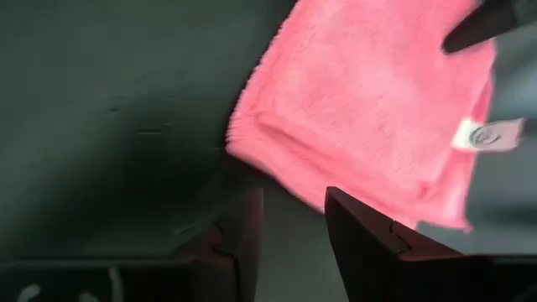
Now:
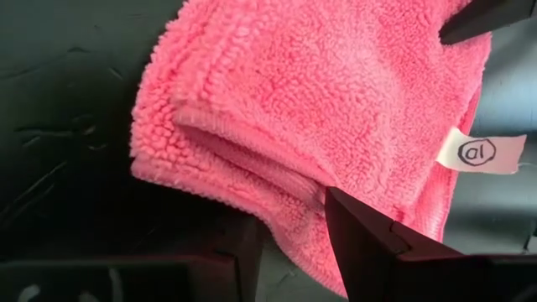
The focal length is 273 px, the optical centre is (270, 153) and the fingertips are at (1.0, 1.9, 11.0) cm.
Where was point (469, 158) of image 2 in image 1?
[480, 140]
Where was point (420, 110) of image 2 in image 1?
[433, 106]
